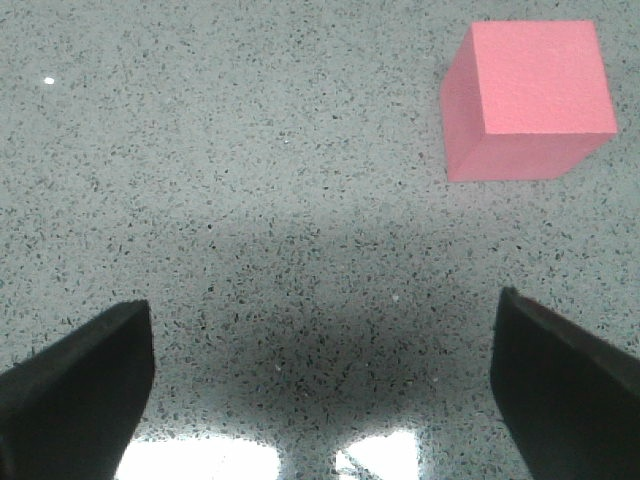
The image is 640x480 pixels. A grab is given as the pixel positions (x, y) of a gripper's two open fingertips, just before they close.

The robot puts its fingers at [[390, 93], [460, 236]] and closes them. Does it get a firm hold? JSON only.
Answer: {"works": false, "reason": "misses"}

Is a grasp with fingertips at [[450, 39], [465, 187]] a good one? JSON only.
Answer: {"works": true}

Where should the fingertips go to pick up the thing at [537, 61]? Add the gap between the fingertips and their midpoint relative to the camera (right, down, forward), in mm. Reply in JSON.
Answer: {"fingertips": [[440, 167], [604, 150]], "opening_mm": 83, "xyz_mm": [101, -29, 246]}

